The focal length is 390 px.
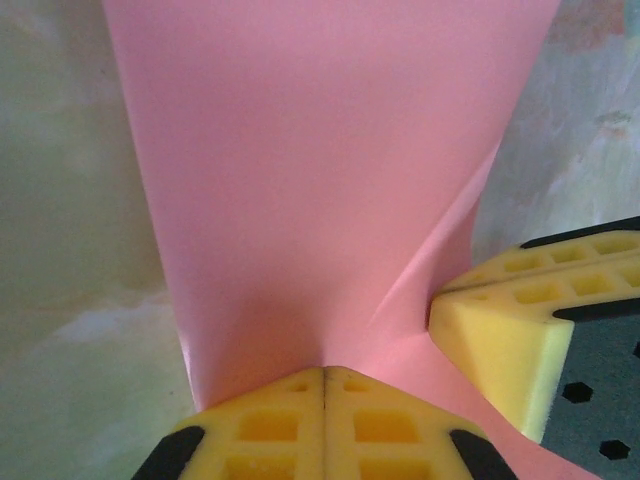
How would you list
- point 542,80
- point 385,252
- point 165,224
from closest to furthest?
point 165,224
point 385,252
point 542,80

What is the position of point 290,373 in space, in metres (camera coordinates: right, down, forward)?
(-0.007, 0.029, 0.086)

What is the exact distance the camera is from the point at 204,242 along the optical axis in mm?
66

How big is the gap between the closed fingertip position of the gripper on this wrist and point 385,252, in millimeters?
31

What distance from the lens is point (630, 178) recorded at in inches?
10.04

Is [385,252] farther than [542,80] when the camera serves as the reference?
No

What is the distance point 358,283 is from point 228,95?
5.2 centimetres

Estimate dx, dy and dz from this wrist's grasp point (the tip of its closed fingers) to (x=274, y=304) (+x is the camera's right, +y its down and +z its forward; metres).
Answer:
(-0.010, -0.017, -0.017)

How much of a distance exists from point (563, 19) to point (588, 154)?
74mm

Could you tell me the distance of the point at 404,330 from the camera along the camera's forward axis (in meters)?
0.113

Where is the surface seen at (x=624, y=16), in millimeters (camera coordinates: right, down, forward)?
(147, -108, 189)

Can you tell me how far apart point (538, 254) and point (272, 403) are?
92 mm

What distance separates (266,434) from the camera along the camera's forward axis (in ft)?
0.234

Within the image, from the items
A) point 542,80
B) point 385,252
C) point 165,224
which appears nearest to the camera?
point 165,224

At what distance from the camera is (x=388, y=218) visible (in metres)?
0.096

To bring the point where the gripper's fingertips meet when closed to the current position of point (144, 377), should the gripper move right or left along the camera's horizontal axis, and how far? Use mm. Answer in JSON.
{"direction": "left", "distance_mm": 31}

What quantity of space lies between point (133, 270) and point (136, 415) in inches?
1.03

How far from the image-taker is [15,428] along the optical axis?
56 mm

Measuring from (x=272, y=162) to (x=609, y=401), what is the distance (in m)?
0.091

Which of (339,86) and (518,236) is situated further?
(518,236)

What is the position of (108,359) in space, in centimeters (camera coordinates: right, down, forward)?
(-3.4, 1.9, 6.3)

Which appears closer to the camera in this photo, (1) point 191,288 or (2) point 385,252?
(1) point 191,288

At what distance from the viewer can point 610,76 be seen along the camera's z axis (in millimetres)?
193

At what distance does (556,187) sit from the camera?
173 mm

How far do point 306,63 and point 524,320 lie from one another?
0.242ft

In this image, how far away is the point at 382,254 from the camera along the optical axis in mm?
98

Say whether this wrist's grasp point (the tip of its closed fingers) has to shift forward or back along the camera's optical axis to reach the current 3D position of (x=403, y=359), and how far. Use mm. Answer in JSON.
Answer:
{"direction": "forward", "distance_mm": 21}
